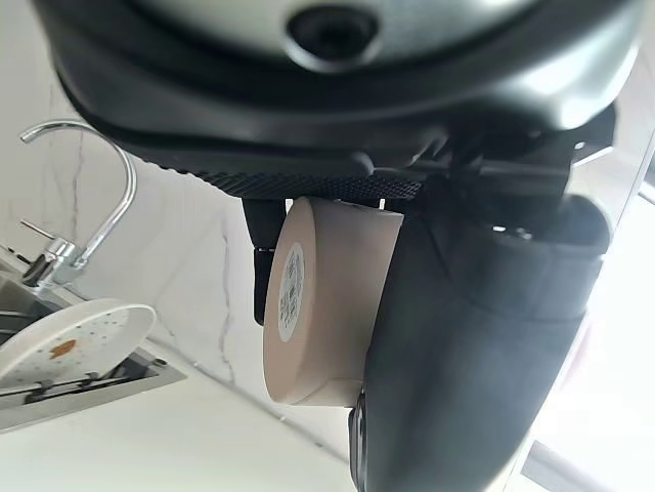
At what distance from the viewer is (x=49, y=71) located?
687 millimetres

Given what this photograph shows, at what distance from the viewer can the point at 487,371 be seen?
0.060 m

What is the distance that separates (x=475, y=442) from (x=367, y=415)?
0.026 m

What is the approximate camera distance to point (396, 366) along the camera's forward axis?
0.070 metres

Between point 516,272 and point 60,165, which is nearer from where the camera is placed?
point 516,272

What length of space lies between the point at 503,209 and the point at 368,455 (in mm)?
66

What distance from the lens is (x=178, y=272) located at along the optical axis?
0.624 metres

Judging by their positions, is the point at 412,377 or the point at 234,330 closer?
the point at 412,377

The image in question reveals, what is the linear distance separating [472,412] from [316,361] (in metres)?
0.040

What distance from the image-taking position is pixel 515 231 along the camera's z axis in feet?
0.173

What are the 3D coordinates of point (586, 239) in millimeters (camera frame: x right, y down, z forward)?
(42, -3, 53)

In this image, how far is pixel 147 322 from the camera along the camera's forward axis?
42.6cm

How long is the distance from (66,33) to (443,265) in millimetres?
69

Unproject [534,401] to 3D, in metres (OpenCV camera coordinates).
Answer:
(0.038, 0.028, 0.061)

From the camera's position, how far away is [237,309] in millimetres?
620

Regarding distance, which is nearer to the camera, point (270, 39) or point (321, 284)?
point (270, 39)

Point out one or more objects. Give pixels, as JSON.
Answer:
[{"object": "speckled plate", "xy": [72, 339]}]

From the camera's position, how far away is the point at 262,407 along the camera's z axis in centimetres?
55.8
